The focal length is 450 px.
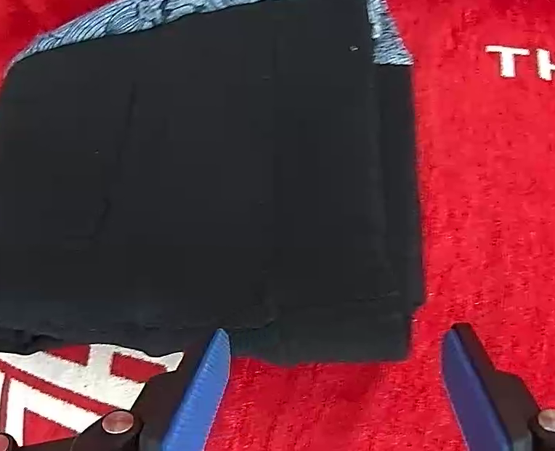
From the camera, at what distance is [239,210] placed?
0.165 m

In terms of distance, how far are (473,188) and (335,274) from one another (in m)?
0.110

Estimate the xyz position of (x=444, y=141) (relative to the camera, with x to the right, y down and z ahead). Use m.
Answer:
(0.089, -0.046, 0.228)

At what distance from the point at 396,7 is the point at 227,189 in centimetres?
18.3

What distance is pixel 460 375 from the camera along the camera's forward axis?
9.2 cm

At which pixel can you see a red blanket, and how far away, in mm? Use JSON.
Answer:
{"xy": [527, 198], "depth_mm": 205}

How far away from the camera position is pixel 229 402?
207mm

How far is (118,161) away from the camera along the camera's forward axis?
0.188 meters

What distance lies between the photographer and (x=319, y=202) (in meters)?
0.159

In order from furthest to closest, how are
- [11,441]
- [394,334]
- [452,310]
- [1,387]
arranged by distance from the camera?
[1,387] → [452,310] → [394,334] → [11,441]

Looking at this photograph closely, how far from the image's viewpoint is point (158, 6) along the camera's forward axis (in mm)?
217

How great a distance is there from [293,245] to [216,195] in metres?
0.037

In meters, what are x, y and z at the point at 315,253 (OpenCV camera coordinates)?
(0.013, 0.010, 0.153)

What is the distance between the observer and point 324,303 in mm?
148

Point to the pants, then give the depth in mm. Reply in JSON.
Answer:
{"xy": [199, 176], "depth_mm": 174}

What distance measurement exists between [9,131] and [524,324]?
28.9cm

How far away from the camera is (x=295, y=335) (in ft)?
0.496

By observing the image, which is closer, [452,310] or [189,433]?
[189,433]

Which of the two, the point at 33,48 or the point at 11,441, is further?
the point at 33,48
